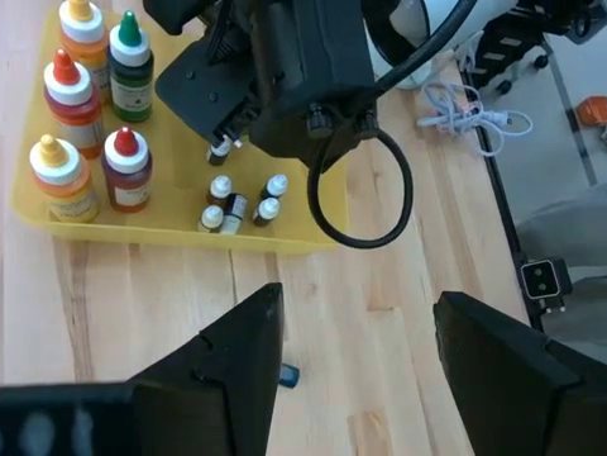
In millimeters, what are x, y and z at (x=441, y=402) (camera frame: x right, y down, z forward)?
(148, 186, 426)

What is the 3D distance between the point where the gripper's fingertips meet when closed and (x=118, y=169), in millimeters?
241

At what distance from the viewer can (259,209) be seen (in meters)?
0.381

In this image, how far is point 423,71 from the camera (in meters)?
0.524

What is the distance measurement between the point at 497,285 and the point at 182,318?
37.3 centimetres

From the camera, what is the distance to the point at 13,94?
1.195 feet

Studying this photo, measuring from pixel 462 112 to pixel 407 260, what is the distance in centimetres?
20.6

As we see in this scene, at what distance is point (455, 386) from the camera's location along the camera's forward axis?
91mm

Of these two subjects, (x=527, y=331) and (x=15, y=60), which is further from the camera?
(x=15, y=60)

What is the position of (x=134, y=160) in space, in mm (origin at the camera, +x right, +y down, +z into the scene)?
(-116, -46, 288)

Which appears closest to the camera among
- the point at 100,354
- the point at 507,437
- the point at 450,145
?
the point at 507,437

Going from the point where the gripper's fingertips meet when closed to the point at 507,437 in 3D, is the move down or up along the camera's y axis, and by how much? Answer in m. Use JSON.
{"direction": "down", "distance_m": 0.017}

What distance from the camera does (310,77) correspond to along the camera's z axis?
181mm

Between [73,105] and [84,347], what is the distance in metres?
0.183

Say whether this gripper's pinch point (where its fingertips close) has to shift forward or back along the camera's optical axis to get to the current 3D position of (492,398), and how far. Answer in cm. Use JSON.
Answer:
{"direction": "back", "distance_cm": 3.4}

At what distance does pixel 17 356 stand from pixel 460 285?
17.05 inches

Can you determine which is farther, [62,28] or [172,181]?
[172,181]

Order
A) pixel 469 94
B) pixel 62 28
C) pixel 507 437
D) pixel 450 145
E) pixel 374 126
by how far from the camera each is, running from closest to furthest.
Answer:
1. pixel 507 437
2. pixel 374 126
3. pixel 62 28
4. pixel 450 145
5. pixel 469 94

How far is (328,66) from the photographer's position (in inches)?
7.03

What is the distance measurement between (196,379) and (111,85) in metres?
0.350

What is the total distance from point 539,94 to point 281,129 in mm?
2337

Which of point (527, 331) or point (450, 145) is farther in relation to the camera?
point (450, 145)

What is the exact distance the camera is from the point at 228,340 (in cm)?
7.3

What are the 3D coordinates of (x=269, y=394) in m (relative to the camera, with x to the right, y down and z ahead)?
(-0.007, 0.035, 0.087)

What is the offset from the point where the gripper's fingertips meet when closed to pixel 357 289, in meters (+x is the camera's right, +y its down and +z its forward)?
(0.040, 0.044, 0.320)

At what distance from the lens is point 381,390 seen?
0.405 m

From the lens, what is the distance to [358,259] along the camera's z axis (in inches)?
17.29
